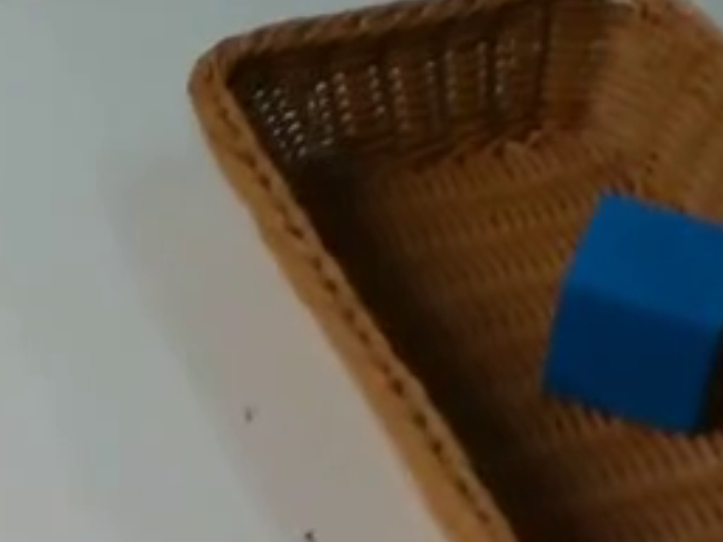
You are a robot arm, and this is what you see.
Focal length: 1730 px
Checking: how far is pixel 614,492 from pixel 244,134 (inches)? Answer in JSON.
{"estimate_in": 6.5}
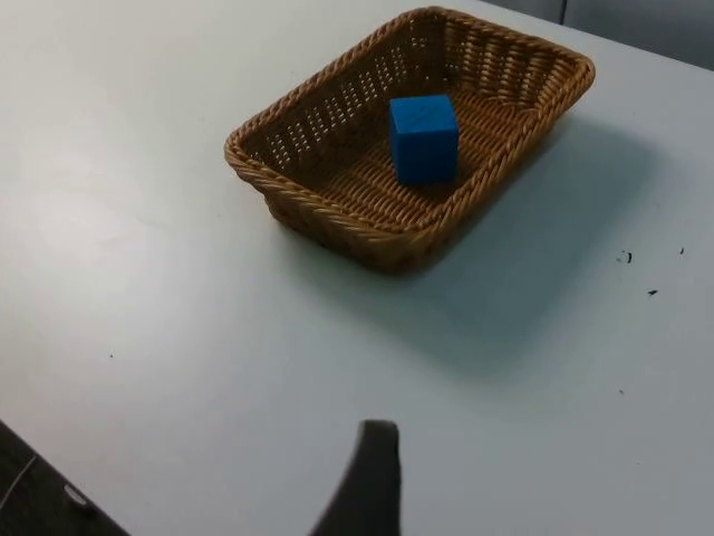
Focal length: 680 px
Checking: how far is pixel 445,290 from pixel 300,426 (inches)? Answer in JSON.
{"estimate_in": 5.8}
